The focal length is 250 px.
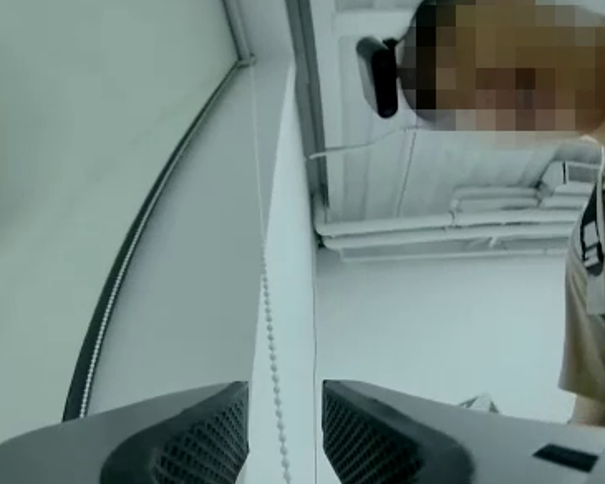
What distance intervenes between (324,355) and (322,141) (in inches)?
58.97

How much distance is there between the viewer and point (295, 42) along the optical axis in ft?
3.728

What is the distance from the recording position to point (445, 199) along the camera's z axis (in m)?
2.025

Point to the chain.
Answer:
(271,337)

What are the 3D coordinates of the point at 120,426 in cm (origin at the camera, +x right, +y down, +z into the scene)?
(-5.8, 5.9, 5.6)

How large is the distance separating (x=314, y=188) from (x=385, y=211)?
2.262ft

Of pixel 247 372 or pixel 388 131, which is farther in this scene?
pixel 388 131

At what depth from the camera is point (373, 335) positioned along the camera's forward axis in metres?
1.748

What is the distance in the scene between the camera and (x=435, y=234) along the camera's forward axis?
1766 mm

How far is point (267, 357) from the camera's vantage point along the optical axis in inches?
12.26

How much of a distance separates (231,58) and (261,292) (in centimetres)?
97.5

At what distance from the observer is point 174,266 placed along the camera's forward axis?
35.9cm

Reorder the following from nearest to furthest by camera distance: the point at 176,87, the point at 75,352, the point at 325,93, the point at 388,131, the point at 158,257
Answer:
the point at 75,352, the point at 158,257, the point at 176,87, the point at 325,93, the point at 388,131

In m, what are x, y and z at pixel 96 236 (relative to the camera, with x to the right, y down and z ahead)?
(-0.300, -0.013, 0.303)

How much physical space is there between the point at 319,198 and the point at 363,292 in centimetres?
83.2

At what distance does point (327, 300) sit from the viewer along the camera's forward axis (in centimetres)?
195.1

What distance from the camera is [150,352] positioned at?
11.01 inches

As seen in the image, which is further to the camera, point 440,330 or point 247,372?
point 440,330
